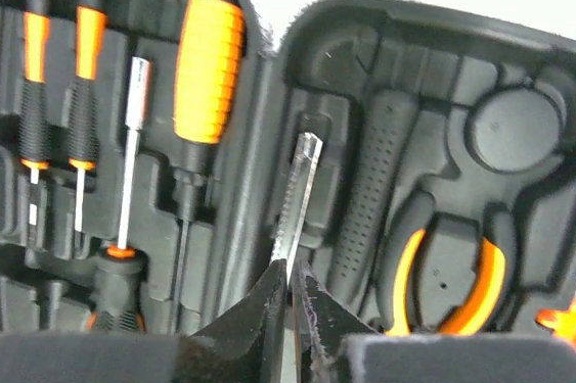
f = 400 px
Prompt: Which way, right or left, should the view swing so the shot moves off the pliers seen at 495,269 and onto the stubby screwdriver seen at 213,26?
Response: Left.

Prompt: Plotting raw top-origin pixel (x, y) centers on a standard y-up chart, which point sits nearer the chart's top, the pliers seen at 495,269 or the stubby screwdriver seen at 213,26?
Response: The pliers.

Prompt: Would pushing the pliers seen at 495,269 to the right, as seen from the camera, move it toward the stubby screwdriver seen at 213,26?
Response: No.

